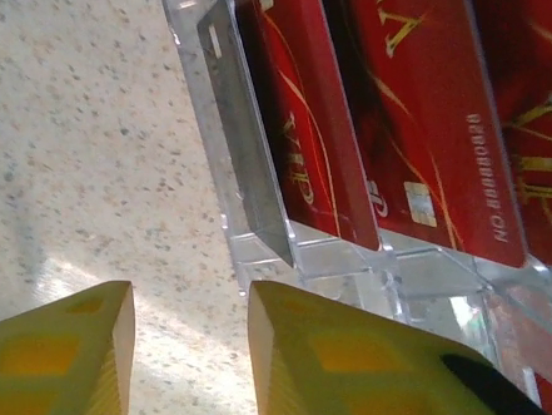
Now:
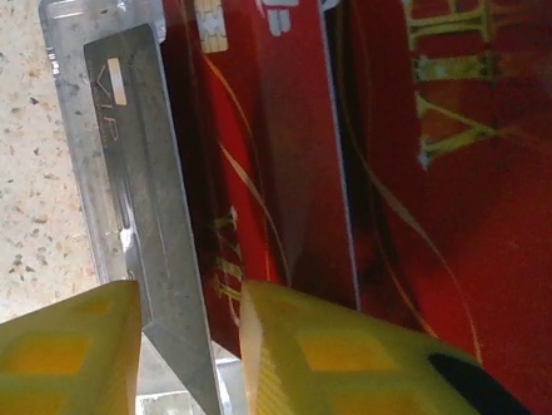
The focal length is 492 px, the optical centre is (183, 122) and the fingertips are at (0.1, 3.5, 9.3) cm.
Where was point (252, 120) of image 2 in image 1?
[293, 52]
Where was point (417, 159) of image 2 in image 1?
[386, 52]
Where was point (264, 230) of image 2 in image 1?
[310, 125]
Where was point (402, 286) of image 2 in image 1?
[396, 144]
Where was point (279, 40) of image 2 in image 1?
out of view
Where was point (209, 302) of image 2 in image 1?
[286, 193]
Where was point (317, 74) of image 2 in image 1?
[315, 7]
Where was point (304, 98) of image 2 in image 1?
[313, 25]
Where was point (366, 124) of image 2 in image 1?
[359, 37]
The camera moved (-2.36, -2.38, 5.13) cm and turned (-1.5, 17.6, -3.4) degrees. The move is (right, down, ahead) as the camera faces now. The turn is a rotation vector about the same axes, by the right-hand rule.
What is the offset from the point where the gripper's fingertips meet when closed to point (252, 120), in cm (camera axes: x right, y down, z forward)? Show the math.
Same point in image 1: (293, 52)
Lens distortion: small
Corrected for the turn = (293, 52) rotated by (1.5, -17.6, 3.4) degrees = (144, 42)
Disparity in x = 144 - 252 = -108 px
Pixels from centre = 144 - 183 = -39 px
Depth = (focal length · move right - pixels from centre · move ahead) / disparity = (492 · (-2.36) - (-39) · 5.13) / (-108) = (-1161.12 - (-200.07)) / (-108) = -961.05 / (-108) = 8.9 cm
Right of the camera = (x - centre x) · depth / focal length = (252 - 183) · 8.9 / 492 = 1.2 cm
Down from the camera = (y - centre y) · depth / focal length = (120 - 122) · 8.9 / 492 = 0.0 cm
From the fingertips = (right, down, depth) - fingertips = (1.2, 0.0, 8.9) - (0.1, 3.5, 9.3) = (1.1, -3.5, -0.4) cm
Would the fingertips close on that exact spot? no
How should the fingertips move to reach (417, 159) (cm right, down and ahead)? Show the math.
Same point in image 1: (386, 52)
Lens distortion: small
Corrected for the turn = (386, 52) rotated by (1.5, -17.6, 3.4) degrees = (229, 51)
Disparity in x = 229 - 417 = -188 px
Pixels from centre = 229 - 183 = 46 px
Depth = (focal length · move right - pixels from centre · move ahead) / disparity = (492 · (-2.36) - 46 · 5.13) / (-188) = (-1161.12 - 235.98) / (-188) = -1397.1 / (-188) = 7.4 cm
Right of the camera = (x - centre x) · depth / focal length = (417 - 183) · 7.4 / 492 = 3.5 cm
Down from the camera = (y - centre y) · depth / focal length = (159 - 122) · 7.4 / 492 = 0.6 cm
From the fingertips = (right, down, depth) - fingertips = (3.5, 0.6, 7.4) - (0.1, 3.5, 9.3) = (3.4, -2.9, -1.9) cm
Would the fingertips close on that exact spot? no
